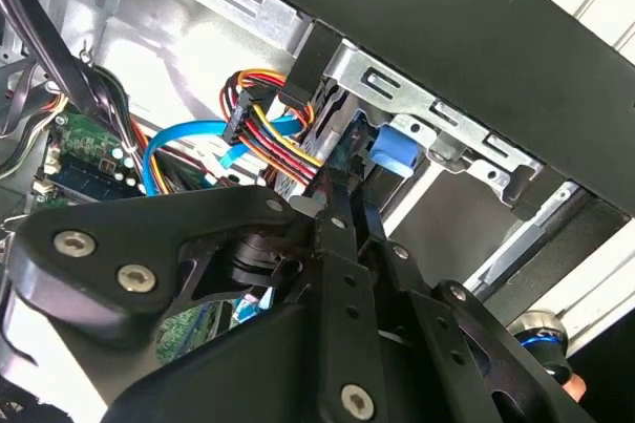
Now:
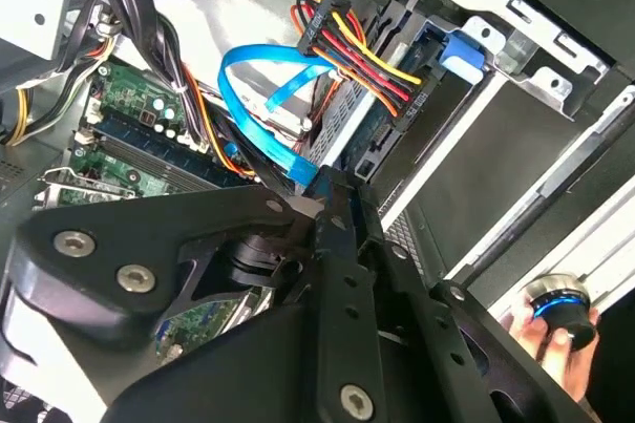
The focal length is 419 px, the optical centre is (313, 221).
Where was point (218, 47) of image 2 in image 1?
[178, 94]
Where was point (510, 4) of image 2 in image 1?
[433, 108]
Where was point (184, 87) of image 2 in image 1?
[133, 147]
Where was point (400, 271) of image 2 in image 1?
on the gripper
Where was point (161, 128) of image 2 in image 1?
[121, 177]
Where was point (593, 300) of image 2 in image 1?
[572, 336]
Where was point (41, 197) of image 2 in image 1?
[1, 245]
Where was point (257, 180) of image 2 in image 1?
hidden
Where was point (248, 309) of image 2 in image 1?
hidden
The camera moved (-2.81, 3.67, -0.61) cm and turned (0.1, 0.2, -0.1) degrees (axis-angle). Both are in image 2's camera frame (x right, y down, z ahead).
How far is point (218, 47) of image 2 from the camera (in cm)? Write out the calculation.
Match in image 1: (178, 94)
Lens distortion: small
Without the rotation = (178, 94) rotated by (-0.1, -0.2, 0.1) degrees = (177, 94)
Parallax in y = 94 - 47 = 47 px
Pixels from centre = 94 - 221 = -127 px
Depth = (focal length × move down - pixels from centre × move ahead) / parallax = (419 × 3.67 - (-127) × (-0.61)) / 47 = (1537.73 - 77.47) / 47 = 1460.26 / 47 = 31.1 cm
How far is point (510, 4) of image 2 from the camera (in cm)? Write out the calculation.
Match in image 1: (433, 108)
Lens distortion: small
Without the rotation = (433, 108) rotated by (-0.1, -0.2, 0.1) degrees = (432, 109)
Parallax in y = 109 - 4 = 105 px
Pixels from centre = 109 - 221 = -112 px
Depth = (focal length × move down - pixels from centre × move ahead) / parallax = (419 × 3.67 - (-112) × (-0.61)) / 105 = (1537.73 - 68.32) / 105 = 1469.41 / 105 = 14.0 cm
